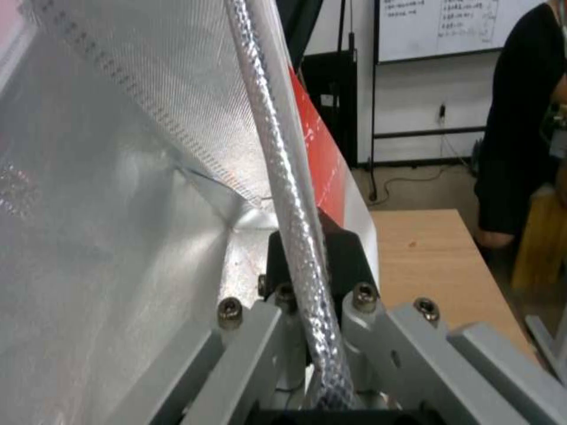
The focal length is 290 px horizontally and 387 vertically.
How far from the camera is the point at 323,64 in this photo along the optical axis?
249.6cm

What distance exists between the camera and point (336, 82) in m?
2.526

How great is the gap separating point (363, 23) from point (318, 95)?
1.877 ft

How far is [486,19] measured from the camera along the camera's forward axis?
6.621 ft

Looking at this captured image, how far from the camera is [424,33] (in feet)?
6.880

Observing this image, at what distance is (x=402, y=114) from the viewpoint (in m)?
2.613

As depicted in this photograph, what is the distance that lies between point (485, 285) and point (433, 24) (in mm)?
2074

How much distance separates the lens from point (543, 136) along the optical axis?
1.292m

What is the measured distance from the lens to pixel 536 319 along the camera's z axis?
130.8 cm

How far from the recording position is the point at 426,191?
7.803 feet

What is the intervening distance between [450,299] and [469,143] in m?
2.564

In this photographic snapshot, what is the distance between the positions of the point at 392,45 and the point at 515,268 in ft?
4.600

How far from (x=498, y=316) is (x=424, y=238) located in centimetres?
19.1

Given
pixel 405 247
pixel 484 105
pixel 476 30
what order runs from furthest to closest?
pixel 484 105 > pixel 476 30 > pixel 405 247

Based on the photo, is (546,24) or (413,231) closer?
(413,231)

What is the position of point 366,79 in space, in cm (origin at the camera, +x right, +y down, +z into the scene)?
(70.0, -86.9, 246.0)

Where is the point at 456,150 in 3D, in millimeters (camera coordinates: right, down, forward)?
(1569, -436, 2602)

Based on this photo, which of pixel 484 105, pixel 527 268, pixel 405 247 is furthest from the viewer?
pixel 484 105

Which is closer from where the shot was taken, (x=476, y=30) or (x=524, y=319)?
(x=524, y=319)

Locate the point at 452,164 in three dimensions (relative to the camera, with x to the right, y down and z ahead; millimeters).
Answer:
(1565, -343, 2670)

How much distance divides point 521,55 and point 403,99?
1.359 m

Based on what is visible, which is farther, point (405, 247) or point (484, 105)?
point (484, 105)

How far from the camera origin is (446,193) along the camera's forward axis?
233.1cm
